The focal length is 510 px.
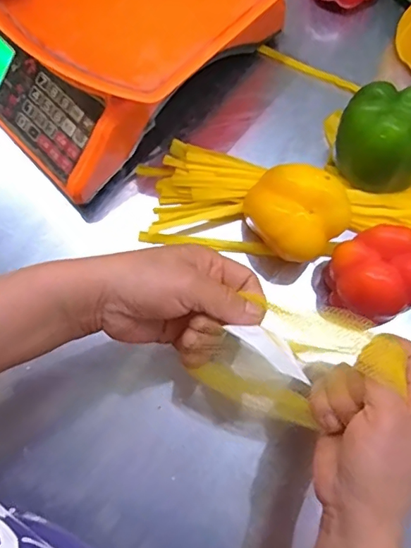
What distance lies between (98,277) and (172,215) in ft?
0.570

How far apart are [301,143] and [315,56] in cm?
14.6

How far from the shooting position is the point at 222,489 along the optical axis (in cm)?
45.5

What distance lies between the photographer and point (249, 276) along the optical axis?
385mm

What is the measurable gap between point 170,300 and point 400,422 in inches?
6.31

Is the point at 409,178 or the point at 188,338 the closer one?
the point at 188,338

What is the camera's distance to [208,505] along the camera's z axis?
17.84 inches

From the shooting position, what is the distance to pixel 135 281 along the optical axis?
1.105 ft

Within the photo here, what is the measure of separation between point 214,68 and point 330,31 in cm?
15.3

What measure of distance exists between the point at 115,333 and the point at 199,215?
17.4 cm

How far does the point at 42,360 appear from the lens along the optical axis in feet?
1.896

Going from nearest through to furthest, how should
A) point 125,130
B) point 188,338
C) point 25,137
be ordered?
point 188,338
point 125,130
point 25,137

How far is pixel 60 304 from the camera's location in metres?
0.340

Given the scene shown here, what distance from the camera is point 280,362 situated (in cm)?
33.7

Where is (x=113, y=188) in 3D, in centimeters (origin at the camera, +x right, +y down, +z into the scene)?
(-9.6, -9.0, 52.5)

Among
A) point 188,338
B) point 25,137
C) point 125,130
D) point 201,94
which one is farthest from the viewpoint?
point 201,94

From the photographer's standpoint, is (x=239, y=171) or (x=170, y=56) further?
(x=239, y=171)

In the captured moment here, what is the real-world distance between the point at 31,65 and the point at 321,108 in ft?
0.981

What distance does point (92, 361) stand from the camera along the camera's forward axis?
0.585 metres

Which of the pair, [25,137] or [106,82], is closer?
[106,82]

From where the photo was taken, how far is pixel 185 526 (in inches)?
18.01

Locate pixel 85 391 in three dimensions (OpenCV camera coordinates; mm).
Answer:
(-137, 132, 585)

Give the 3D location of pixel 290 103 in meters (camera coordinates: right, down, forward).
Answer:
(0.092, -0.184, 0.537)
